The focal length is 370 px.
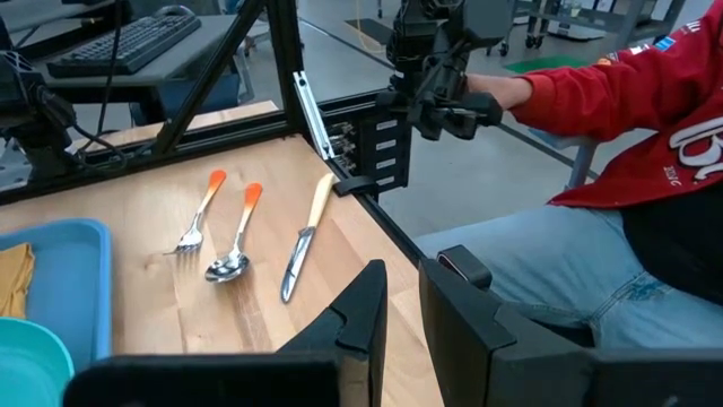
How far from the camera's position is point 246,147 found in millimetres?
595

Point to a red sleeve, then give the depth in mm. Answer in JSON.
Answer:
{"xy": [632, 102], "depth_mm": 528}

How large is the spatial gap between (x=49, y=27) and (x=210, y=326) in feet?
3.186

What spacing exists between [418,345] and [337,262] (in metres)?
0.124

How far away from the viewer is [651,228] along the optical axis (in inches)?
22.96

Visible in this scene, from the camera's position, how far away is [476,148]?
7.128 ft

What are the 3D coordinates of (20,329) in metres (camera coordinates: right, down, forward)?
(-0.285, 0.101, 0.301)

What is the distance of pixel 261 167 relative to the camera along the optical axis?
0.544 m

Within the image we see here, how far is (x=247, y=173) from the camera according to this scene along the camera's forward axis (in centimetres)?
53.4

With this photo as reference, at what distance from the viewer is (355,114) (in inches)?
26.12

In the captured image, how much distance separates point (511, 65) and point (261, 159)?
10.581 feet

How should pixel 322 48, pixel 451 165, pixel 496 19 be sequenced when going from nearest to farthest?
pixel 496 19, pixel 451 165, pixel 322 48

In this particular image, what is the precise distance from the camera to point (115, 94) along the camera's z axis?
28.45 inches

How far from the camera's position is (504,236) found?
0.628 meters

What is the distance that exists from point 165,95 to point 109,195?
33.9cm

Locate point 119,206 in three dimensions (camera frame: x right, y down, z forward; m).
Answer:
(-0.323, -0.001, 0.477)

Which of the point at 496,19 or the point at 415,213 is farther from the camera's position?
the point at 415,213

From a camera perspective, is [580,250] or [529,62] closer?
[580,250]
